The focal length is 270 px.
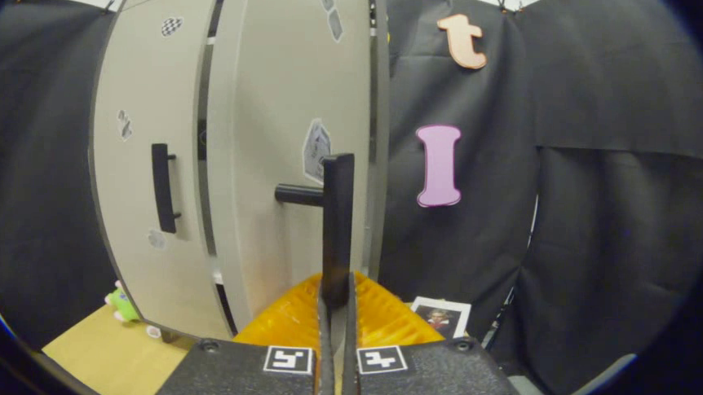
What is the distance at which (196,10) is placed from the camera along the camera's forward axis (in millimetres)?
81

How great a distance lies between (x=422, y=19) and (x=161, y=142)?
31.5 centimetres

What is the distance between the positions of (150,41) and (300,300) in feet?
0.546

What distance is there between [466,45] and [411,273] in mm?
332

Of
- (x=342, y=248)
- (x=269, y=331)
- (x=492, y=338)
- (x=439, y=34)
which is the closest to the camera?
(x=269, y=331)

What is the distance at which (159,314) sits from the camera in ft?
0.432

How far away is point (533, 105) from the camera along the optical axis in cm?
25.8

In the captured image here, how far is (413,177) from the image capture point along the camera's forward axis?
11.30 inches

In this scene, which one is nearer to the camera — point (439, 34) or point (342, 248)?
point (342, 248)

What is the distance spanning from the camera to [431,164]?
281 mm

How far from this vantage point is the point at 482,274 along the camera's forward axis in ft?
1.078

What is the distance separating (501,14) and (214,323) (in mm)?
494

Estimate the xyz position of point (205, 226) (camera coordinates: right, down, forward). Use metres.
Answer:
(-0.073, 0.018, 0.116)

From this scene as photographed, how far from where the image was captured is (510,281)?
1.089ft

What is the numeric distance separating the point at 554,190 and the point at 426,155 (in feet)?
0.613

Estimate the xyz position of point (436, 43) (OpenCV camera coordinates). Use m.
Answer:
(0.105, -0.201, 0.245)

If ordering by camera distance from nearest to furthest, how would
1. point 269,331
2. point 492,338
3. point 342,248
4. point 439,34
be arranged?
1. point 269,331
2. point 342,248
3. point 439,34
4. point 492,338

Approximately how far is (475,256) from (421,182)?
0.483 ft

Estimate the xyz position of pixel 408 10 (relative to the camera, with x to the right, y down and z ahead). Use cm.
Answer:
(7.7, -25.6, 23.5)

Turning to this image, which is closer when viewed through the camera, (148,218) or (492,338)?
(148,218)

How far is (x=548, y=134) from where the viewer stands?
25.2 cm

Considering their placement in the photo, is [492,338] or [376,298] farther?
[492,338]

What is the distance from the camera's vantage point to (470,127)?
271 millimetres
